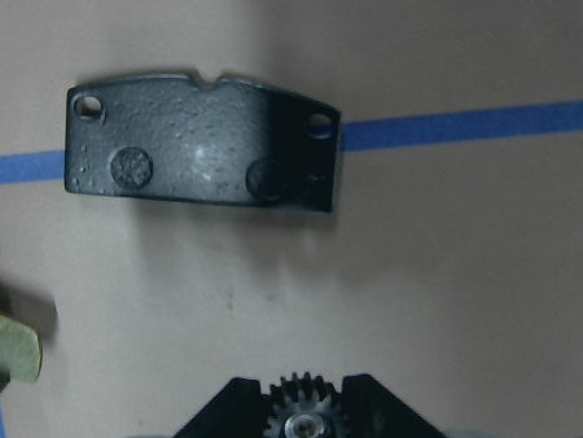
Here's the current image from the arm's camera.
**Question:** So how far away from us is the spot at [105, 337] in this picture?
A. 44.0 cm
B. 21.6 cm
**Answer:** B

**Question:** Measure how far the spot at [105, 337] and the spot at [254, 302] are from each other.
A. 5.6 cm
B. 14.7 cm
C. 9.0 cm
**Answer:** A

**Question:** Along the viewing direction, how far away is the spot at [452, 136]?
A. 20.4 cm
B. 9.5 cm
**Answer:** A

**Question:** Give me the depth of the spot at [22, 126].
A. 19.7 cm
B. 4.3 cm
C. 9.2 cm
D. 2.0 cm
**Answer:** A

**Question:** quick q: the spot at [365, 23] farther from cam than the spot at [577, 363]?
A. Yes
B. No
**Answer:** B

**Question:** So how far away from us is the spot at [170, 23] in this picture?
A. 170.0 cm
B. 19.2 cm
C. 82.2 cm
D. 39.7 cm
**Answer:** B

